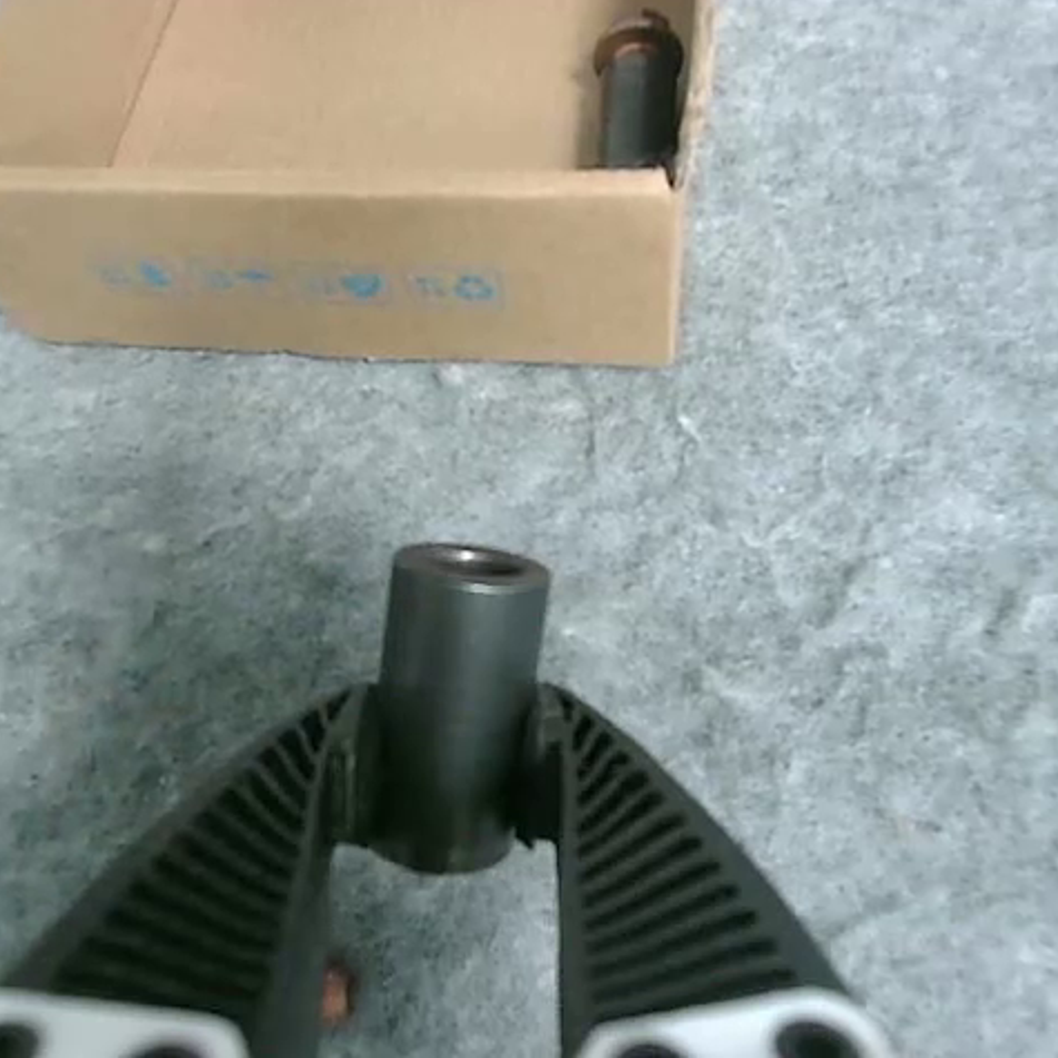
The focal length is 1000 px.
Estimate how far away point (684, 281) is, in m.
0.217
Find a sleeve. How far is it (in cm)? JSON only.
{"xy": [464, 660], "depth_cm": 11.6}
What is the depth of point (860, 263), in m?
0.212
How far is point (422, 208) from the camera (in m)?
0.175
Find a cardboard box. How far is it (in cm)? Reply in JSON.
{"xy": [319, 279], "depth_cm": 19.7}
